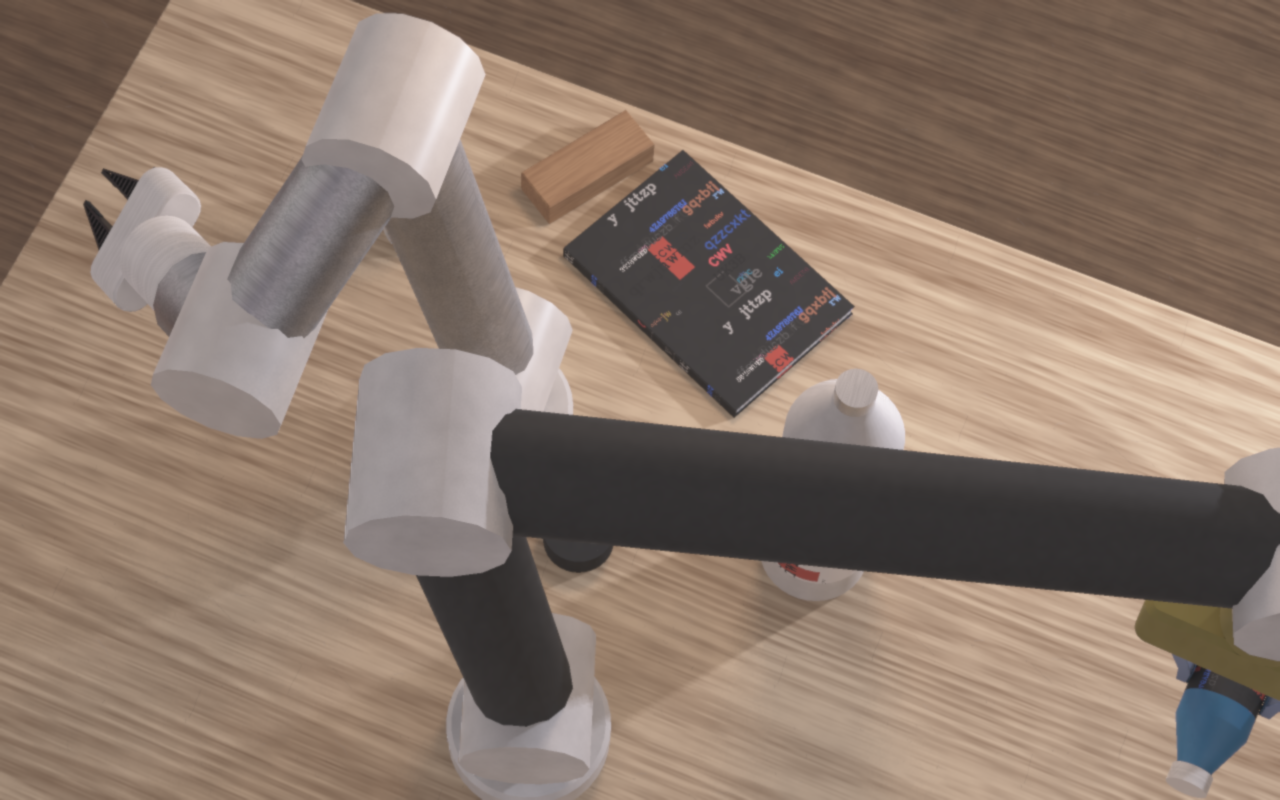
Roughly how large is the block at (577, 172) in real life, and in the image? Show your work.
True span: about 11.6 cm
Endpoints: (531, 201), (643, 132)
Span in pixels = sqrt((643 - 531)^2 + (201 - 132)^2) = 132 px
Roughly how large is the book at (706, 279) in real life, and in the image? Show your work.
True span: about 21.0 cm
Endpoints: (622, 199), (795, 363)
Span in pixels = sqrt((795 - 622)^2 + (363 - 199)^2) = 238 px
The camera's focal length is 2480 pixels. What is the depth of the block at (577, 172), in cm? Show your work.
Depth = focal length * true span / span in pixels = 2480 * 11.6 / 132 = 217.9 cm
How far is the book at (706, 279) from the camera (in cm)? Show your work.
Depth = focal length * true span / span in pixels = 2480 * 21.0 / 238 = 218.8 cm
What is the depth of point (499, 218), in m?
2.13
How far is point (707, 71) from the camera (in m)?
3.05
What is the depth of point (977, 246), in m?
2.13
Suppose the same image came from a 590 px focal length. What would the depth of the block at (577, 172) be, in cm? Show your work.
Depth = focal length * true span / span in pixels = 590 * 11.6 / 132 = 51.8 cm
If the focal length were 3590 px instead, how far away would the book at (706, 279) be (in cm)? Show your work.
Depth = focal length * true span / span in pixels = 3590 * 21.0 / 238 = 316.8 cm
